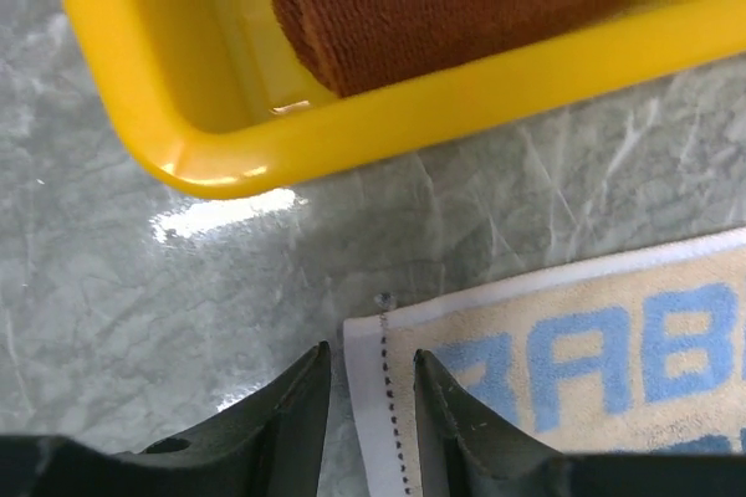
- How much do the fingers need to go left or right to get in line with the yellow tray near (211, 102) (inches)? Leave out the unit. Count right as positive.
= -1.2
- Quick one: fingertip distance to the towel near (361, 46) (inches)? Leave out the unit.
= 3.4
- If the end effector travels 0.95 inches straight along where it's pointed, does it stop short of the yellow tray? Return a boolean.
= false
